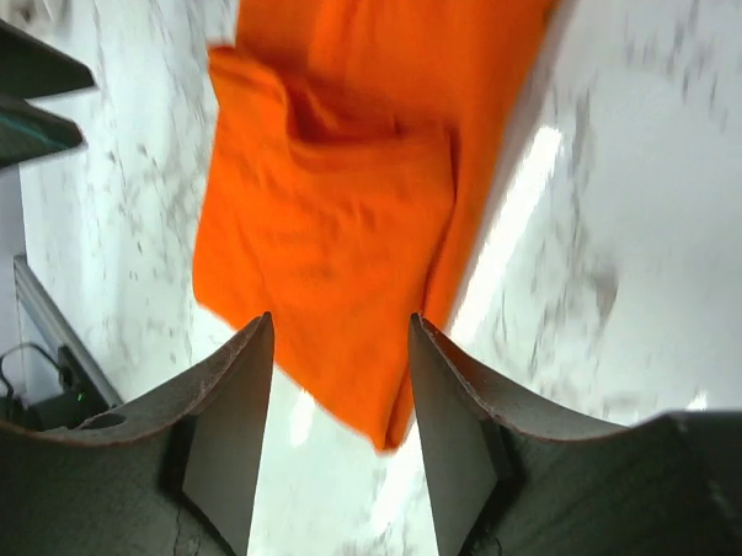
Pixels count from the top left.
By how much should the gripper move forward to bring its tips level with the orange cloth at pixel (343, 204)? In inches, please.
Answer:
About 3.6 inches
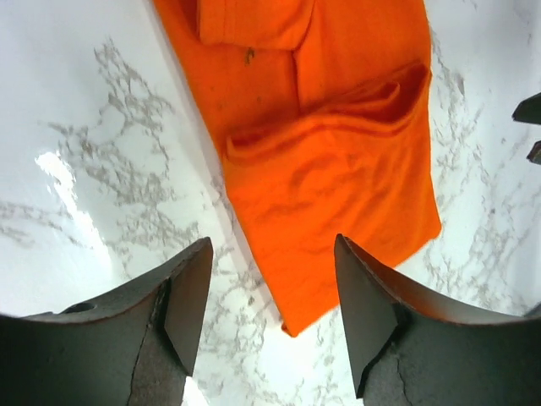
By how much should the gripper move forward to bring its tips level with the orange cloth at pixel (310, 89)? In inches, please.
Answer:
About 4.5 inches
